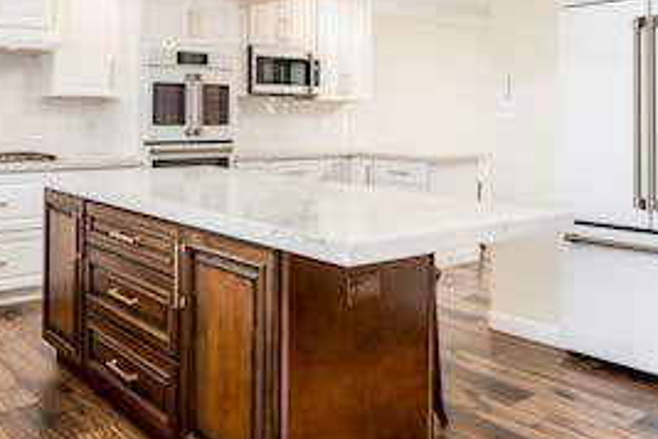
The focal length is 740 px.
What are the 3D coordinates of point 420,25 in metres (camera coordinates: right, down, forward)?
(0.94, -2.03, 7.78)

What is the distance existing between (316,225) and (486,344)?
2390 millimetres

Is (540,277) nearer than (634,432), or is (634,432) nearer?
(634,432)

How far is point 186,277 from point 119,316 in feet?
2.05

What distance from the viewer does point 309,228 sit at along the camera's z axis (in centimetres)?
193

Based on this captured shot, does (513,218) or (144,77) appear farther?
(144,77)

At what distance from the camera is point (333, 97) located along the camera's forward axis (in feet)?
21.6

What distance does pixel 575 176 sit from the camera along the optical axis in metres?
3.78

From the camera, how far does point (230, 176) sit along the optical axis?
11.5 ft

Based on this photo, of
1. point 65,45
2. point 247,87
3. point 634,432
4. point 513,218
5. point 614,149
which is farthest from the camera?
point 247,87

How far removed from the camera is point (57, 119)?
17.7 ft

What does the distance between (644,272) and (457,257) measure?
286 centimetres

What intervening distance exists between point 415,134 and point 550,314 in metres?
4.06

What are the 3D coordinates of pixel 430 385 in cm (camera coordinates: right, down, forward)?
(32, 54, 243)

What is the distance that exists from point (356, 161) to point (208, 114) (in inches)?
62.8

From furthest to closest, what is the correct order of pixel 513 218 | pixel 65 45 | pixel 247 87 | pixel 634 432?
pixel 247 87, pixel 65 45, pixel 634 432, pixel 513 218

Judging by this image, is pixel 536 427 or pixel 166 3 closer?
pixel 536 427

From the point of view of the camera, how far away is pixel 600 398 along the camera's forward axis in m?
3.33

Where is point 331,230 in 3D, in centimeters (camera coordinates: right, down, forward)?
(0, 3, 189)

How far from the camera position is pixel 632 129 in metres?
3.50

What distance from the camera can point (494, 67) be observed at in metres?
4.23

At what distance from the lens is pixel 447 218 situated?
85.0 inches

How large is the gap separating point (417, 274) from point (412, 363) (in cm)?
28
